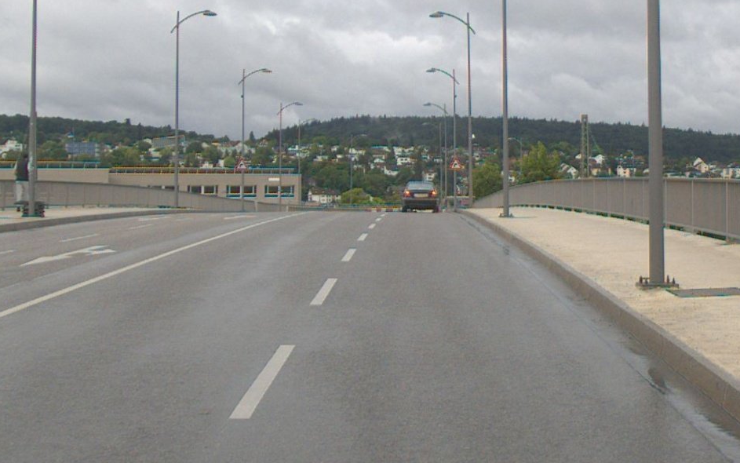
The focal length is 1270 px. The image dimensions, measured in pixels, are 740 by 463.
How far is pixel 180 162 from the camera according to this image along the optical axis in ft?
192

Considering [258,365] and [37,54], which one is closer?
[258,365]

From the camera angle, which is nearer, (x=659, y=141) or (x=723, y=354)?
(x=723, y=354)

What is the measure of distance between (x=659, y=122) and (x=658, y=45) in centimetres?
81

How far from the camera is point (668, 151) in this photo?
1372 cm

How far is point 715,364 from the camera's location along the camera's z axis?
8.09m

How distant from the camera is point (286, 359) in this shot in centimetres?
821

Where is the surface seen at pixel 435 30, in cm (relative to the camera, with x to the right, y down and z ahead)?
(299, -878, 5786)

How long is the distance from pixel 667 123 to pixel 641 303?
314 centimetres

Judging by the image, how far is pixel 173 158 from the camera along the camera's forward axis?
58.6 meters

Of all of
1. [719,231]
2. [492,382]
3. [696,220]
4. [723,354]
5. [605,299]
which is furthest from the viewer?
[696,220]

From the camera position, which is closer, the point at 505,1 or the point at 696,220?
the point at 696,220

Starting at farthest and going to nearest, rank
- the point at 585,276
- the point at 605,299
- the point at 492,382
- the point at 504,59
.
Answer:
the point at 504,59 → the point at 585,276 → the point at 605,299 → the point at 492,382

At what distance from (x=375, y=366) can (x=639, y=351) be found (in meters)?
1.93

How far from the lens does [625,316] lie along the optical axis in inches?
437

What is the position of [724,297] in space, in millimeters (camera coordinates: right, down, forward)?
(3079, 551, 10889)

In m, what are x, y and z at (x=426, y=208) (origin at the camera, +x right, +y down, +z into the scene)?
(2.56, -1.02, 57.28)

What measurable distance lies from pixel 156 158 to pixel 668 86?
4694 cm

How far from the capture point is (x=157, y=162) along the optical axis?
192 feet

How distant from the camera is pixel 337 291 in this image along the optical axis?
44.5 feet

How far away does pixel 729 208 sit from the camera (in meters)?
20.1

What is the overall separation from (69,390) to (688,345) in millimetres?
4483

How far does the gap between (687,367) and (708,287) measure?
4.11 m
